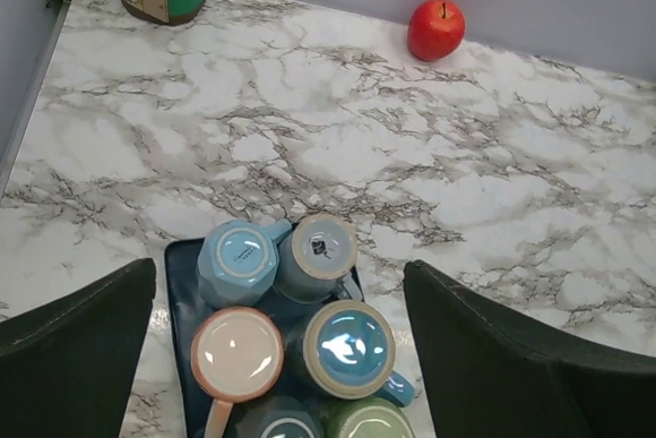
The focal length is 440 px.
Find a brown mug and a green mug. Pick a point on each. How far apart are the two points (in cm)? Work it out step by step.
Brown mug: pixel (238, 346), depth ≈ 39.1 cm
Green mug: pixel (368, 434), depth ≈ 38.8 cm
Offset across the image ≈ 13.8 cm
Depth offset = 39.1 − 38.8 = 0.3 cm
Straight-line distance = √(offset across the image² + depth offset²) = √(13.8² + 0.3²) = 13.8 cm
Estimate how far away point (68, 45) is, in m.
0.557
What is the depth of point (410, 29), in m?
0.626
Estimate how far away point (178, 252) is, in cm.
49.6
